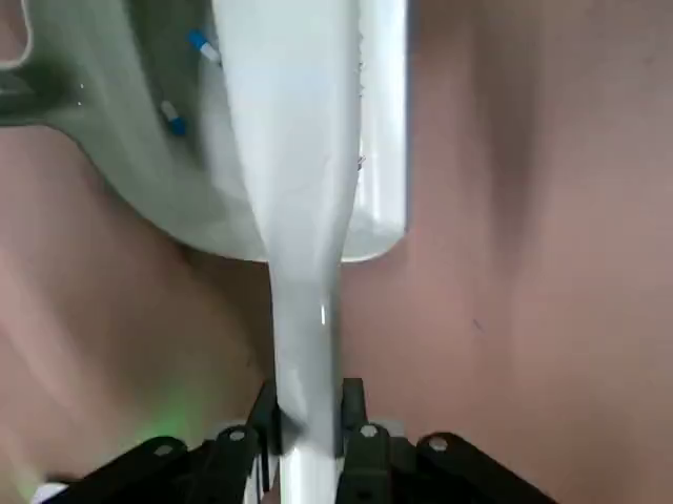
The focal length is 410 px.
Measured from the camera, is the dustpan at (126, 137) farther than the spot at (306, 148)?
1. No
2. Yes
2. Yes
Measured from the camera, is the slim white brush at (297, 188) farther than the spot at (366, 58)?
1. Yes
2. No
2. No
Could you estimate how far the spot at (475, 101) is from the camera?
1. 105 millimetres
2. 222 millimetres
2. 222 millimetres
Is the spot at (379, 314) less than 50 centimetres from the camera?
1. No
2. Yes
2. Yes
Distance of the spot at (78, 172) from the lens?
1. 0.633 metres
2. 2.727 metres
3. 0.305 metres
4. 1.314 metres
3. 0.305 metres
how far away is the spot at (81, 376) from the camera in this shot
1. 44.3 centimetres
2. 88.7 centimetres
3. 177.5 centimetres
1. 44.3 centimetres
